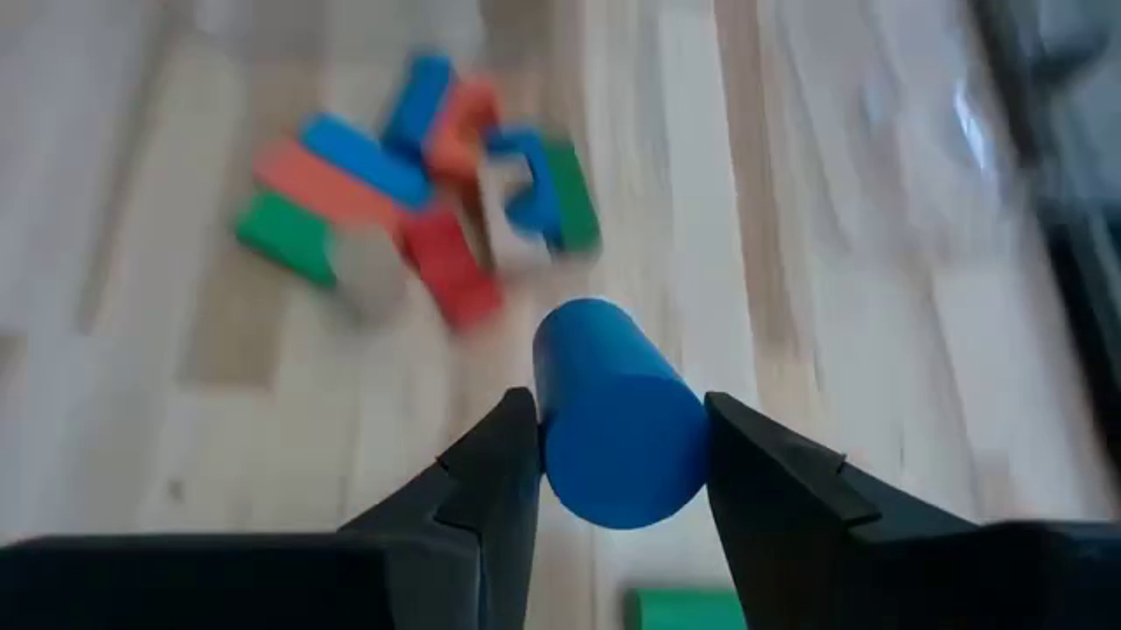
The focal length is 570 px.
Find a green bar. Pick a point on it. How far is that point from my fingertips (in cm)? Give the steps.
Where the fingertips would meet: at (624, 415), depth ≈ 10.9 cm
Green bar: at (282, 230), depth ≈ 29.9 cm
Ahead = object depth − fingertip depth = 29.9 − 10.9 = 19.0 cm
Right of the fingertips ≈ -16.3 cm
Down from the fingertips ≈ -6.5 cm
Total distance = √(ahead² + right² + down²) = √(19.0² + (-16.3)² + (-6.5)²) = 25.9 cm
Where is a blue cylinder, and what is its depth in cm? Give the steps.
Location: (620, 405)
Edge pixels: (543, 420), (702, 403)
Size in pixels = √((702 − 543)² + (420 − 403)²) = 160 px
Actual size ≈ 2.7 cm
Depth = focal length × actual size ÷ size in pixels = 570 × 2.7 ÷ 160 = 9.6 cm
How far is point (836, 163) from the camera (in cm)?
39.3
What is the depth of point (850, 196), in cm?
38.5
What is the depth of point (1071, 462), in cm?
34.3
